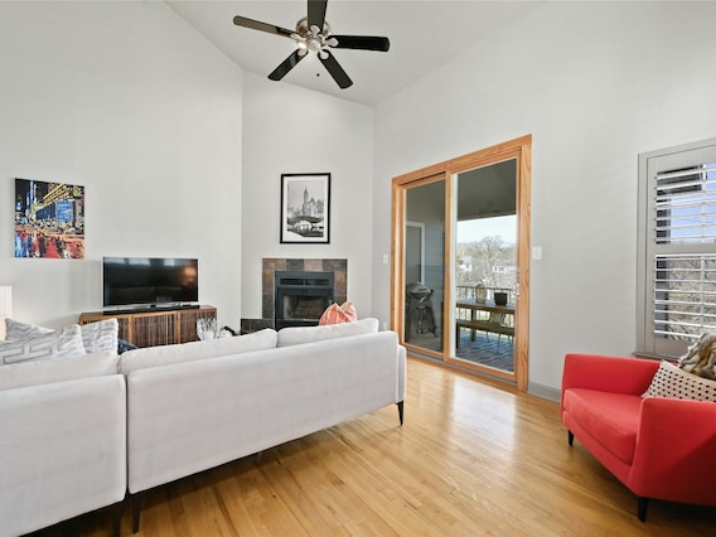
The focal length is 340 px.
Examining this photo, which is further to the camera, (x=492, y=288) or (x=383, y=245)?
(x=383, y=245)

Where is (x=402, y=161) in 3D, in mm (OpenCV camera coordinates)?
(633, -1501, 4779)

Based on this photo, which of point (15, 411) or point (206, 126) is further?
point (206, 126)

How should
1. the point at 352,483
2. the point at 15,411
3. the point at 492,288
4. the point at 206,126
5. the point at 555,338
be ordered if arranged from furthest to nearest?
1. the point at 206,126
2. the point at 492,288
3. the point at 555,338
4. the point at 352,483
5. the point at 15,411

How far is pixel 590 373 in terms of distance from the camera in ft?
7.05

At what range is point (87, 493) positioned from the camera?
1.34m

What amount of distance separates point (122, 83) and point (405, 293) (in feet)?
13.9

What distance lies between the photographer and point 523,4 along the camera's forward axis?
3.19m

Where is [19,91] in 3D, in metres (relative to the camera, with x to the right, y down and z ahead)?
(-3.09, -1.62, 3.09)

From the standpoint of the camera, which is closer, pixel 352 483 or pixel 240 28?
pixel 352 483

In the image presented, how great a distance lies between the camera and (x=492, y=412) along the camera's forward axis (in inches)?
108

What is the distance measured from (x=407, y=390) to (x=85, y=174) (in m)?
3.95

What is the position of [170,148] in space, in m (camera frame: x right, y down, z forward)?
(-2.30, -1.48, 4.16)

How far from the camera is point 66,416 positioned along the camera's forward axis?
1286mm

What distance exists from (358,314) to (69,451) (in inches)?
167

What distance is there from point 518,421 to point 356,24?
412cm

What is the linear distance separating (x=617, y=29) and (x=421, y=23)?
1.75m

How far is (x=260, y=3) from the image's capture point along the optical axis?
345 cm

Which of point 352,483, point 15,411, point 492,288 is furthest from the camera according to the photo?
point 492,288

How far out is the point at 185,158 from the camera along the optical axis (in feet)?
14.1

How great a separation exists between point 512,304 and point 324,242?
2.84 meters

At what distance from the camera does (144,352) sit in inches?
63.0

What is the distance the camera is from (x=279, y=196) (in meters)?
5.16
